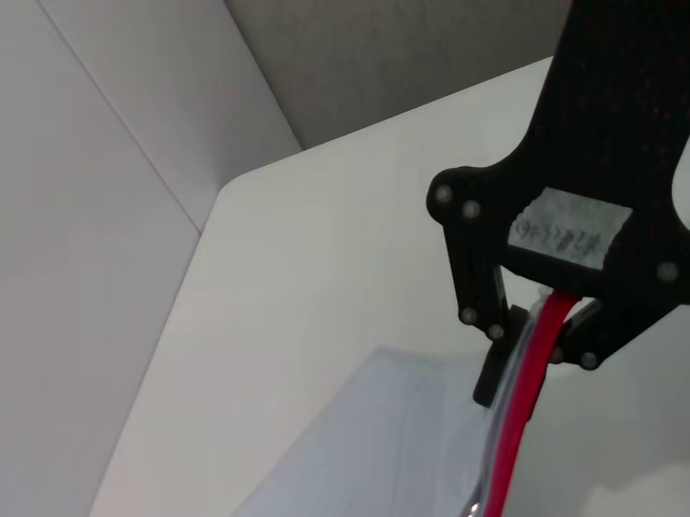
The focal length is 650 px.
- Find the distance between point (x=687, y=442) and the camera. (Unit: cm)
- 28.3 cm
